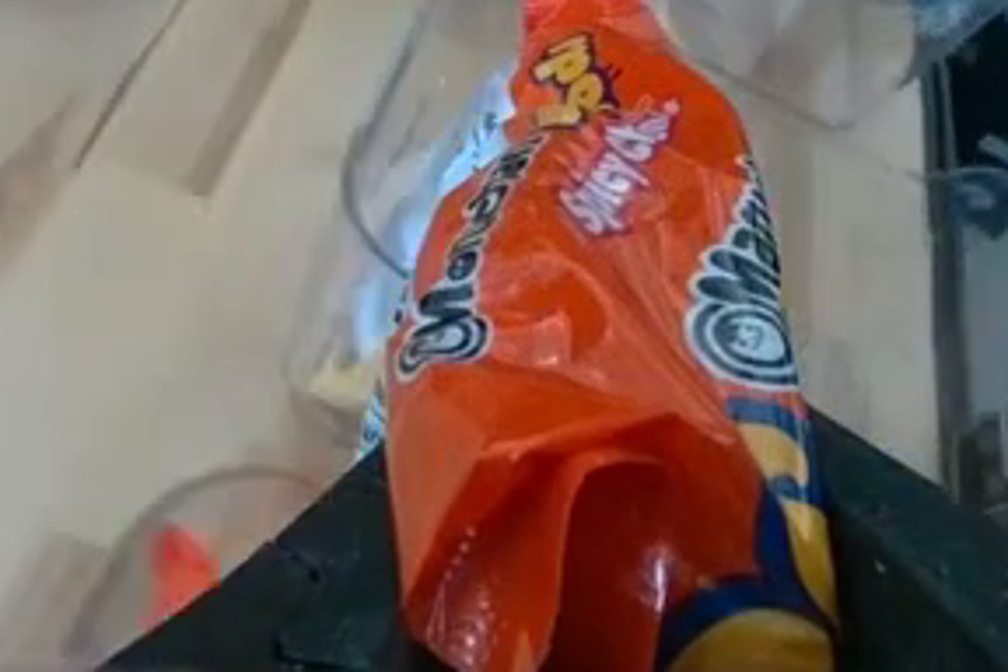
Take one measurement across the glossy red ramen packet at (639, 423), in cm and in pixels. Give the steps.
Actual size ≈ 3.2 cm
Endpoints: (387, 452), (804, 405)
Size in pixels = √((804 − 387)² + (452 − 405)²) = 420 px
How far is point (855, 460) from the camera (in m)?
0.089
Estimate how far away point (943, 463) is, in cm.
48.2
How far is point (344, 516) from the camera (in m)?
0.079
